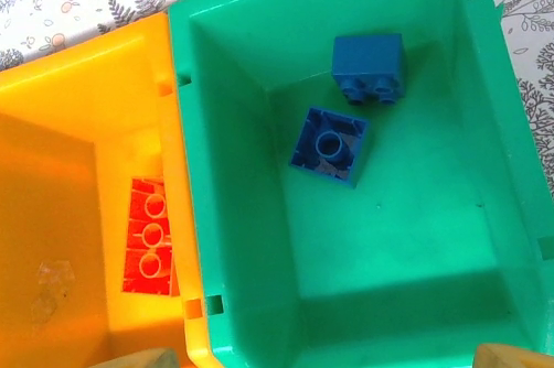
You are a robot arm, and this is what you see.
Q1. To widen the gripper's gap from the orange-yellow plastic bin at (64, 159), is a move to the left or to the right needed?
A1. right

Q2. Is the orange-yellow plastic bin at (64, 159) positioned on the right or on the left of the green plastic bin at (539, 269), as seen in the image?
A2. left

Q3. Benchmarked against the green plastic bin at (539, 269), is the orange-yellow plastic bin at (64, 159) farther or closer from the viewer's standpoint?
A3. farther

Q4. Which vertical direction in the frame gets the orange-yellow plastic bin at (64, 159) over to the green plastic bin at (539, 269)?
A4. down

